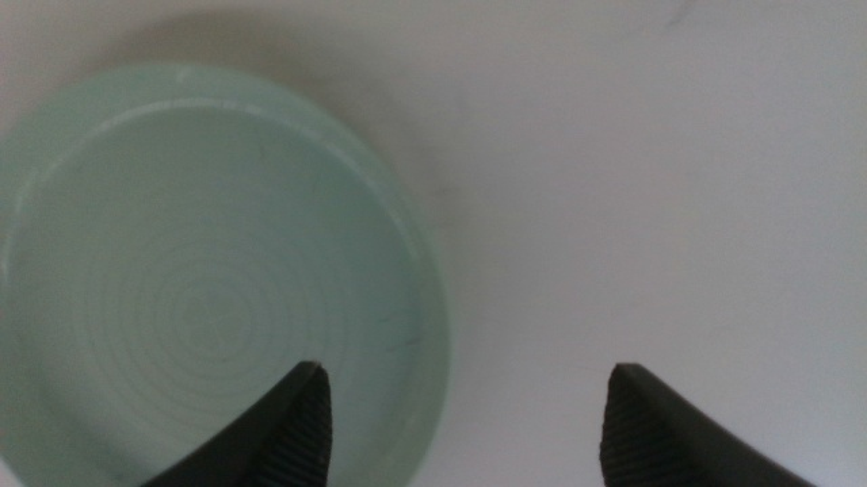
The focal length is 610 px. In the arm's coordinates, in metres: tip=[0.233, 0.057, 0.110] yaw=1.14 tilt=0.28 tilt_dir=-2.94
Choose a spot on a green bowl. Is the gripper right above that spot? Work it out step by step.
Green bowl: pixel (203, 283)
Spot straight below the gripper: (502, 294)
Offset right in the picture ~ -0.109 m
Offset up in the picture ~ 0.002 m
Picture right, in the arm's axes = (cos(yaw), sin(yaw)) = (cos(1.14), sin(1.14)) = (0.418, 0.909)
Picture up, in the arm's axes = (-sin(yaw), cos(yaw)) = (-0.909, 0.418)
Move = offset right * picture right + offset up * picture up = -0.109 * (0.418, 0.909) + 0.002 * (-0.909, 0.418) = (-0.047, -0.098) m
Goal = tip + move = (0.233, 0.057) + (-0.047, -0.098) = (0.186, -0.041) m
Distance to move = sqrt((-0.047)**2 + (-0.098)**2) = 0.109 m
Lined up (within 0.02 m)? 0.109 >= 0.02, so no
